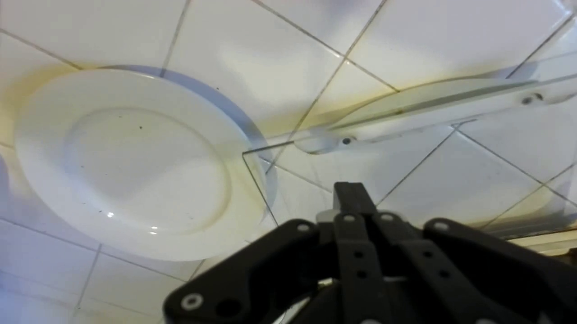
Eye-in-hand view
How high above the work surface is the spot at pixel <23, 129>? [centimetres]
It's 2.1 cm up.
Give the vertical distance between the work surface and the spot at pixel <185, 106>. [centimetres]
Its height is 1.6 cm.
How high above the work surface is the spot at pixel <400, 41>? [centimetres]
Its height is 0.0 cm.
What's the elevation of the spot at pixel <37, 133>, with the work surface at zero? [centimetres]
It's 2.0 cm up.
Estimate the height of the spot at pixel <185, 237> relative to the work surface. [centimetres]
It's 1.8 cm up.
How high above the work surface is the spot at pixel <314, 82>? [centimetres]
It's 0.0 cm up.
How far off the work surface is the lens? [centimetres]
The camera is at 23.9 cm.
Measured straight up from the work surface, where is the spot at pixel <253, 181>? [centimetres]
It's 1.9 cm up.
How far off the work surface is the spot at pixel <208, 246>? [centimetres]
Its height is 2.2 cm.
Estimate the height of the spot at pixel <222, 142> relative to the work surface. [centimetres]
Its height is 1.6 cm.
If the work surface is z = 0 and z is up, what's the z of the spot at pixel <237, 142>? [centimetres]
Its height is 1.7 cm.
